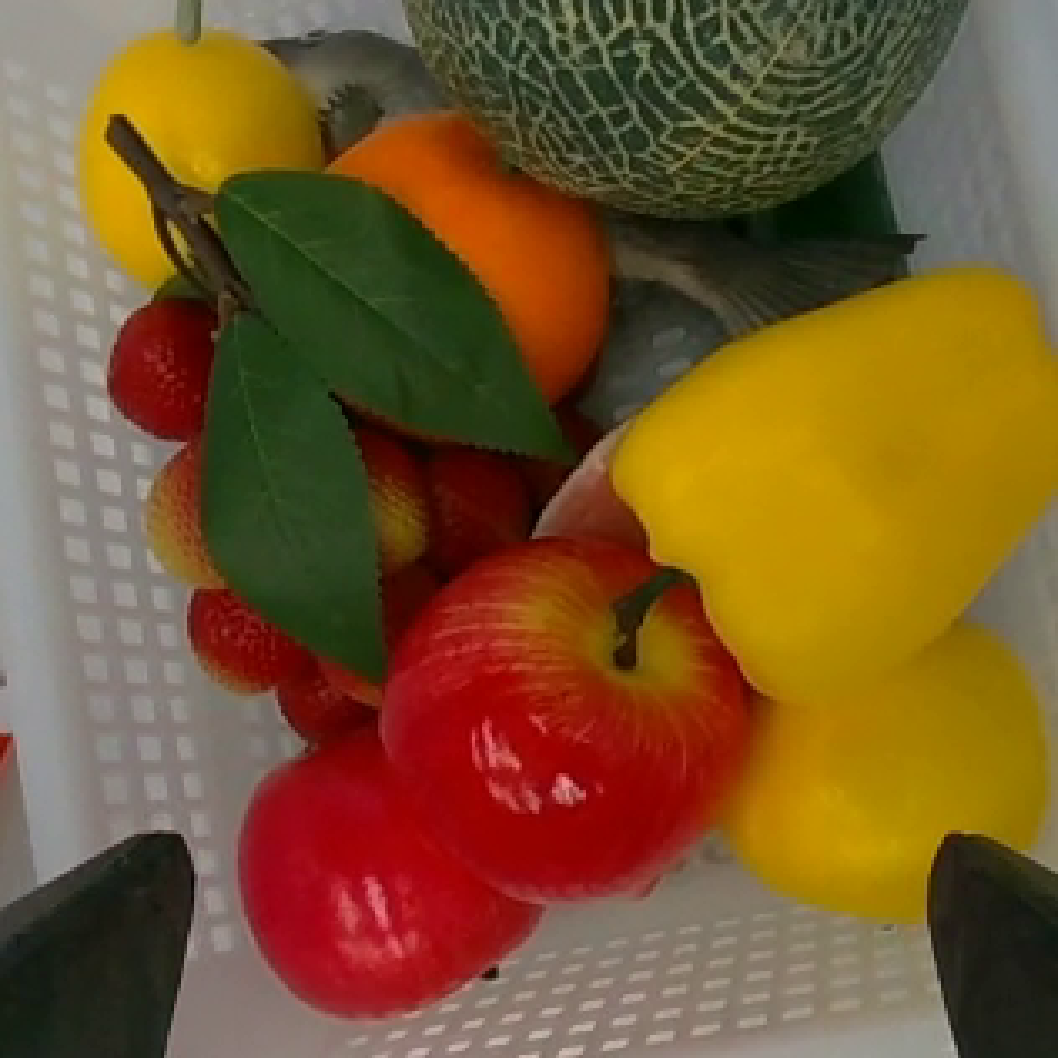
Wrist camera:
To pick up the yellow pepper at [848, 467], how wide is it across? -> approx. 82 millimeters
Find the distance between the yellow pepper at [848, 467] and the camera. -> approx. 243 millimeters
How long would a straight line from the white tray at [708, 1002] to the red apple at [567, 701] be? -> approx. 85 millimeters
